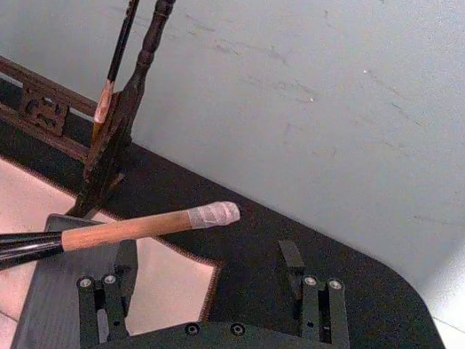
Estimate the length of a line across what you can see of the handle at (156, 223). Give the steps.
True span ≈ 11.5 cm
Edges: (61, 240), (238, 210)
Apparent span = √((238 − 61)² + (240 − 210)²) = 180 px
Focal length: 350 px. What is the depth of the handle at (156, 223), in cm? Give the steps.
Distance = focal length × true span / apparent span = 350 × 11.5 / 180 = 22.4 cm
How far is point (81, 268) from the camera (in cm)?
22.8
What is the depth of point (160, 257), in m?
0.323
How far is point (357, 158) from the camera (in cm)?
42.5
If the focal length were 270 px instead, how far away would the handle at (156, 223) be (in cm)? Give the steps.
Distance = focal length × true span / apparent span = 270 × 11.5 / 180 = 17.2 cm
